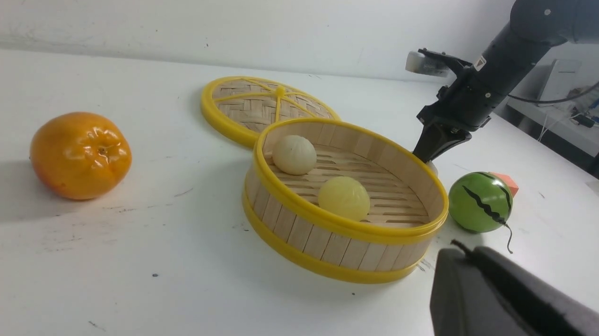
The depth at pixel x=541, y=77 is 131 cm.
The Euclidean distance from pixel x=247, y=99 to pixel x=331, y=251 measures 30 cm.
The estimated depth of pixel x=66, y=157 from the camera is 36 cm.
Pixel x=91, y=191 lies at roughly 38 cm from the camera.
From the look of it, pixel x=331, y=251 is 40 cm from the camera.
From the viewpoint of this photo, pixel x=568, y=148 is 122 cm away.
Pixel x=247, y=99 has a depth from the camera of 62 cm.
Measured from the camera, pixel x=578, y=108 is 132 cm away.
